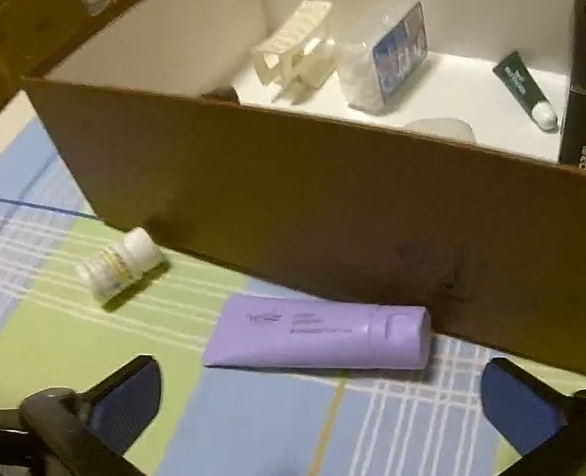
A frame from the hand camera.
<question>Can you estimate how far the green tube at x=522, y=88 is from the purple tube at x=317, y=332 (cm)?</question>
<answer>23.1 centimetres</answer>
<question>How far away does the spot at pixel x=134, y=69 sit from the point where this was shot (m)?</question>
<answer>0.342 metres</answer>
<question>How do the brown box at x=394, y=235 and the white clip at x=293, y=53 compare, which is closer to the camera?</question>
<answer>the brown box</answer>
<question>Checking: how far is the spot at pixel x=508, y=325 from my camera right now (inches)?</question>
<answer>8.6 inches</answer>
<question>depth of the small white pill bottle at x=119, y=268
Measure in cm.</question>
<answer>29.3 centimetres</answer>
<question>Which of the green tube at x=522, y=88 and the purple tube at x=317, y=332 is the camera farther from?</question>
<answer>the green tube</answer>
